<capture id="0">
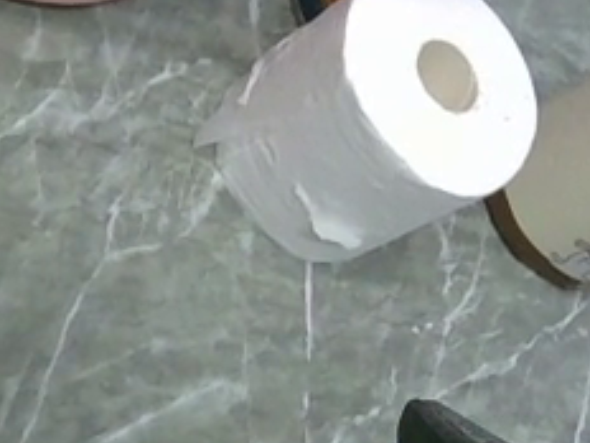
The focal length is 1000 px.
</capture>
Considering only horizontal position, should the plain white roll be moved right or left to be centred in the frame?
left

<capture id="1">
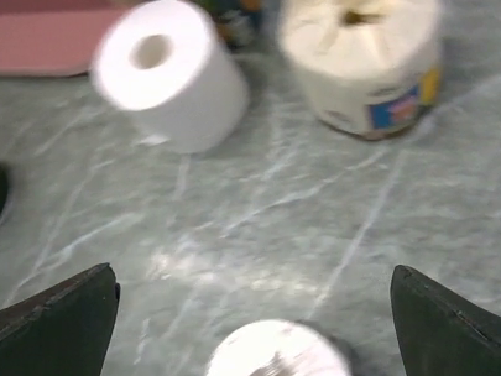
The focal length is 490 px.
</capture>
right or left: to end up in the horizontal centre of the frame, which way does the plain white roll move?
right

